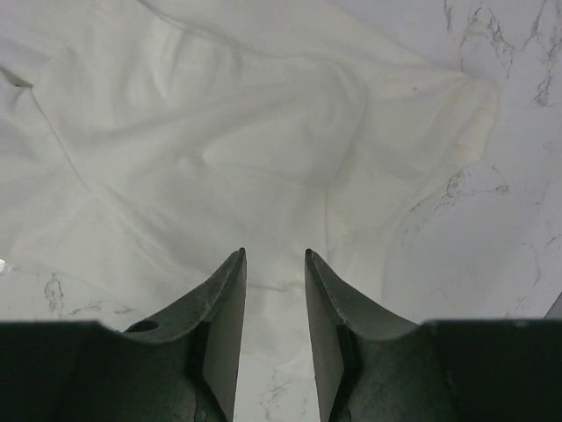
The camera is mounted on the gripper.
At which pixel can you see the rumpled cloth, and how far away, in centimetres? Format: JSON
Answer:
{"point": [219, 132], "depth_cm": 22}
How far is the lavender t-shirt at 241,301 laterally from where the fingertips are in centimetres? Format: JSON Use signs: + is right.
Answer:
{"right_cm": null}
